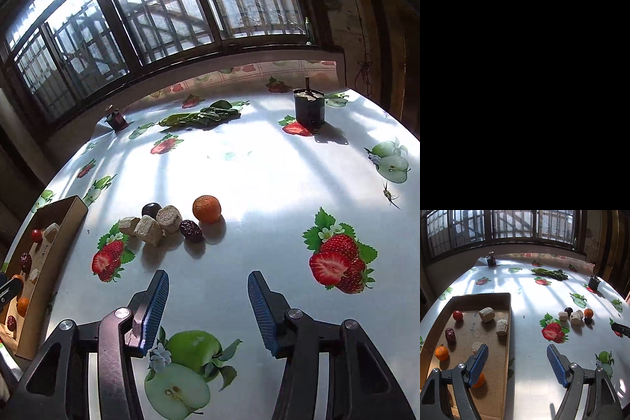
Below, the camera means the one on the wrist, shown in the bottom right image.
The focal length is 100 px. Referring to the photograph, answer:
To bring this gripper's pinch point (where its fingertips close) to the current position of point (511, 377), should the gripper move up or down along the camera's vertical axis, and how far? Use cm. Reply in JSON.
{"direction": "down", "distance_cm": 7.4}

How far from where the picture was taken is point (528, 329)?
0.23 metres

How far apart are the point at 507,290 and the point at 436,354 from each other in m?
0.30

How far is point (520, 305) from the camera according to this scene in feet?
0.96

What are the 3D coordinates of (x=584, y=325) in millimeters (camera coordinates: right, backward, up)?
(174, -249, -30)

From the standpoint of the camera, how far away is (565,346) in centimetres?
20.5

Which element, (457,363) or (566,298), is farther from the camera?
(566,298)

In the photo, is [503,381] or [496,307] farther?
[496,307]

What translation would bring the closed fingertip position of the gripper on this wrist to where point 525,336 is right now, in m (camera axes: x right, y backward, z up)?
(0.011, -0.091, -0.009)

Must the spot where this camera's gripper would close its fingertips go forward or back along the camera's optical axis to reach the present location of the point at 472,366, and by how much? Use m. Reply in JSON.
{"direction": "back", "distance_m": 0.061}

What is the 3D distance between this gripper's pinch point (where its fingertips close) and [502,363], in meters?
0.07

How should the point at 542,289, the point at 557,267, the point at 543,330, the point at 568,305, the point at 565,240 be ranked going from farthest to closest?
the point at 565,240 → the point at 557,267 → the point at 542,289 → the point at 568,305 → the point at 543,330

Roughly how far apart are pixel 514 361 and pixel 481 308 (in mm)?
184

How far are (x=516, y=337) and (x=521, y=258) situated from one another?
0.60 meters

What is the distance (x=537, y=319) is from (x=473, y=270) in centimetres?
51.4

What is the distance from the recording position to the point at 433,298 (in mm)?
1259

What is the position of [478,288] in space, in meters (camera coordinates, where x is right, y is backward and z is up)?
(-0.190, -0.364, 0.109)

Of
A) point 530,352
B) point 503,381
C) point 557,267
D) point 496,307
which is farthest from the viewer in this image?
point 557,267

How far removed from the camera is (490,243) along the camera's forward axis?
102.5cm

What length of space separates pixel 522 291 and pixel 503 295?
0.318ft

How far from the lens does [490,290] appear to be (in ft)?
1.16

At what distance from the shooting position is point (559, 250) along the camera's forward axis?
106.1 cm

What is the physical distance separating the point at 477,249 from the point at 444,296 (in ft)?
3.62

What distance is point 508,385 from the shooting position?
143 millimetres

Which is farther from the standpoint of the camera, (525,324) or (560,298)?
(560,298)

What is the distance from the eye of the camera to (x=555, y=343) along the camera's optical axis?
0.690ft

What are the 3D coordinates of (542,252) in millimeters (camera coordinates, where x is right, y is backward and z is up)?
(243, -1092, 819)
